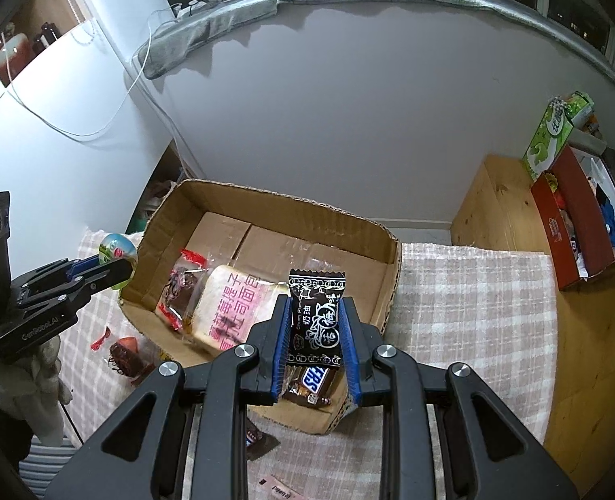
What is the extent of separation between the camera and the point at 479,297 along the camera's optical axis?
205 mm

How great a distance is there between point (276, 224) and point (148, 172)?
0.58m

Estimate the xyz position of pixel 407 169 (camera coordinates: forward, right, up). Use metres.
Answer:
(0.685, 0.303, 0.241)

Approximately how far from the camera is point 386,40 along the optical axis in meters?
0.35

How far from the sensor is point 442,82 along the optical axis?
401 millimetres

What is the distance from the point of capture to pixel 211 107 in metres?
0.56

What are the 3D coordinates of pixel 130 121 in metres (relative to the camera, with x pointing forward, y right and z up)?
(0.486, -0.486, 0.343)

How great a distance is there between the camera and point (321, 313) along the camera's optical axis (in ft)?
0.39

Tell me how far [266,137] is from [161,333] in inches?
23.54

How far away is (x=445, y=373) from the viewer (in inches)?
2.63

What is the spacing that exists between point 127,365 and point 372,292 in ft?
0.95

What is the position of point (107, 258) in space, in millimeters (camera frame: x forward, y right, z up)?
(159, -167, -9)

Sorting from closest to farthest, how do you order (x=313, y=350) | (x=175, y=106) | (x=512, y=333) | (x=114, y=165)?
1. (x=313, y=350)
2. (x=512, y=333)
3. (x=114, y=165)
4. (x=175, y=106)

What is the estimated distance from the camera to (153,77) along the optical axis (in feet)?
1.45

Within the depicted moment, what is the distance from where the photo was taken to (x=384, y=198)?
2.731 feet

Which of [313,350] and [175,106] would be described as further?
[175,106]

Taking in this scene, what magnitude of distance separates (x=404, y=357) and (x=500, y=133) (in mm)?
720

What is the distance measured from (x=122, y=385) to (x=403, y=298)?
37.6cm

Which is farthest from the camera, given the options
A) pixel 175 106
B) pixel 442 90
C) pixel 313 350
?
pixel 175 106

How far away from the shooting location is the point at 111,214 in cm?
48.6

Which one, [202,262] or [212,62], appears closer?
[202,262]

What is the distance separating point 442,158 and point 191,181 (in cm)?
66.0

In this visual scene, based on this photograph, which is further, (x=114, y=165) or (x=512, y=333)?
(x=114, y=165)
